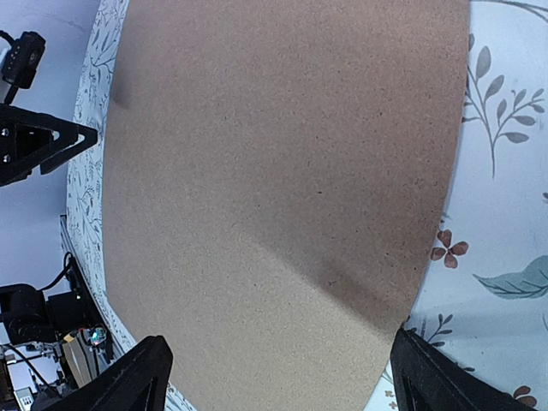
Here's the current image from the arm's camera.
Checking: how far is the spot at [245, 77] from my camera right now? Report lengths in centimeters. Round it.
13
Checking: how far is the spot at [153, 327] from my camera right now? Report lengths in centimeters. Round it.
23
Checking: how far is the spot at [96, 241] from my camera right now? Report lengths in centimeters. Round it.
32
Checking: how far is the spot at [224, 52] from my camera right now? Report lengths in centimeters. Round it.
14
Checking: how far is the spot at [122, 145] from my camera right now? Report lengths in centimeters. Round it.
24
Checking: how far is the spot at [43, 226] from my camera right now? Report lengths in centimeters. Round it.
48
